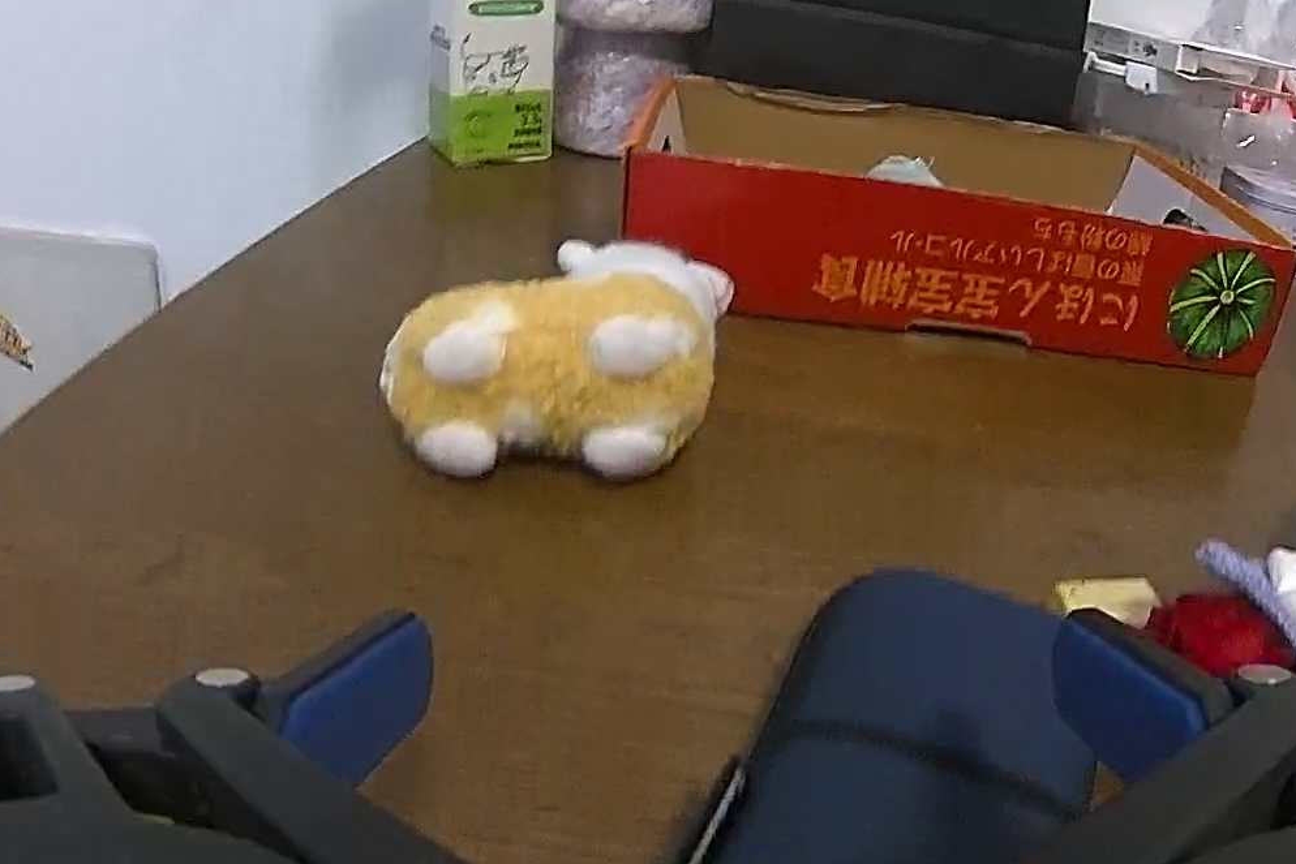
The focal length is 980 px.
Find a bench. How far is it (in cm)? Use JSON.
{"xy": [228, 502], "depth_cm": 26.9}
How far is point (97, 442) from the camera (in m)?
0.28
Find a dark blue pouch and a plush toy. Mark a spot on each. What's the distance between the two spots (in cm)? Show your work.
Dark blue pouch: at (919, 710), depth ≈ 19.1 cm
Plush toy: at (554, 372), depth ≈ 28.5 cm
Offset across the image ≈ 11.6 cm
Depth offset = 28.5 - 19.1 = 9.4 cm
Distance = √(offset across the image² + depth offset²) = √(11.6² + 9.4²) = 14.9 cm
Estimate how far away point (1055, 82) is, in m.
0.62
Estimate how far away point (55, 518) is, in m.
0.24
